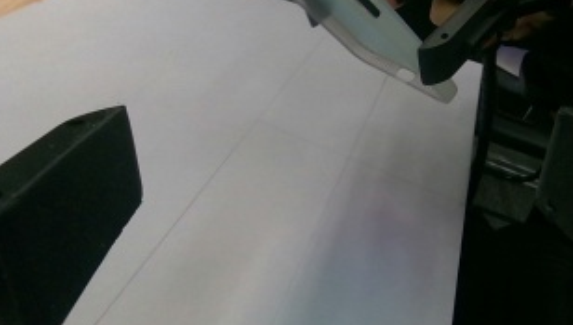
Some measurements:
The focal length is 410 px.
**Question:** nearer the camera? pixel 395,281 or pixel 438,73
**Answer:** Pixel 438,73

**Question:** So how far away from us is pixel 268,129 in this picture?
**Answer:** 37.4 centimetres

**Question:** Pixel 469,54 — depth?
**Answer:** 16.5 centimetres

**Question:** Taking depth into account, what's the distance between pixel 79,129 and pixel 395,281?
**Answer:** 25.3 centimetres

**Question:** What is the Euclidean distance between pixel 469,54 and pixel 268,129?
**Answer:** 23.0 centimetres

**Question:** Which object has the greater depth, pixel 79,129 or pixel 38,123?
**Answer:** Pixel 38,123

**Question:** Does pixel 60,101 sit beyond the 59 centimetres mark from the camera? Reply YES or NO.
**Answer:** NO

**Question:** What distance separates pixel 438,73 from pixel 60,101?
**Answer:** 32.7 centimetres

